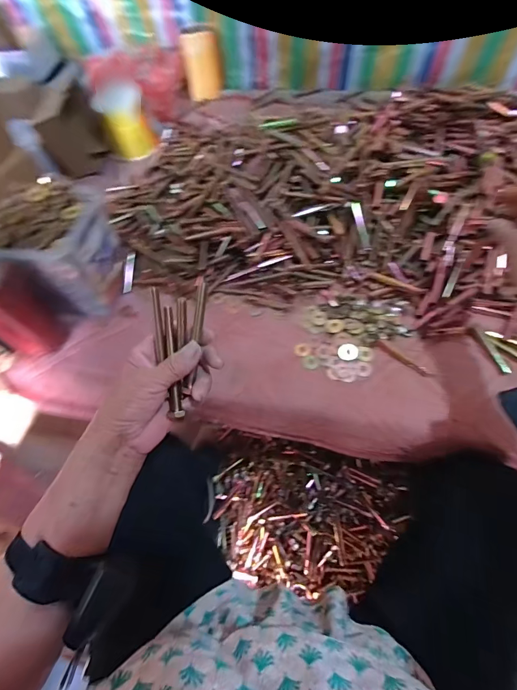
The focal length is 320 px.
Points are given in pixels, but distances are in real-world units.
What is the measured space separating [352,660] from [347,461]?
429mm

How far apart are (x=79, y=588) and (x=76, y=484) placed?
8.5 centimetres

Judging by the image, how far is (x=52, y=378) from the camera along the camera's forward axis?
0.533 m

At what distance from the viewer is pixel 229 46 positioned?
84.7 cm

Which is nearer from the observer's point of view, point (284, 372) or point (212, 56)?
point (284, 372)

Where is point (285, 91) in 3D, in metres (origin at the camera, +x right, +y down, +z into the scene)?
(0.075, -0.692, 0.883)

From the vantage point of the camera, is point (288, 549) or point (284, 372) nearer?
point (284, 372)

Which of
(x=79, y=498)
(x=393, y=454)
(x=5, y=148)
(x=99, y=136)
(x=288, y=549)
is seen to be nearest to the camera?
(x=79, y=498)

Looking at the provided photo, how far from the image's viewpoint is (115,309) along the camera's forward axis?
0.585 meters

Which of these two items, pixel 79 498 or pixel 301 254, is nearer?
pixel 79 498

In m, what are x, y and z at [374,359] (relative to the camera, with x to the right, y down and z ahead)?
(0.176, 0.022, 0.490)

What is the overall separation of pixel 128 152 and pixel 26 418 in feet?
2.814

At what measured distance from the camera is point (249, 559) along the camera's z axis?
2.348ft

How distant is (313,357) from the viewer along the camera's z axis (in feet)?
1.650

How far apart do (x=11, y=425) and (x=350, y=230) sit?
1.114 metres

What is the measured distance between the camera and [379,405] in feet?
1.501

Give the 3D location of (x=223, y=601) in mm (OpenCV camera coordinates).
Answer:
(-41, 299, 376)

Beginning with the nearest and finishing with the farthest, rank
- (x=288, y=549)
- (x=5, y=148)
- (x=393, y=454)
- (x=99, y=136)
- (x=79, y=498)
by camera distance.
(x=79, y=498) < (x=393, y=454) < (x=5, y=148) < (x=288, y=549) < (x=99, y=136)

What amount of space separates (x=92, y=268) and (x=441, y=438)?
1.868ft

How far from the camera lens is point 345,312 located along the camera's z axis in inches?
20.76

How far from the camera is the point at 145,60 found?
76.4cm

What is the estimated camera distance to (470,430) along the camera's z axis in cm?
43.1

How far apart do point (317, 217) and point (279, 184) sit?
8.5 centimetres
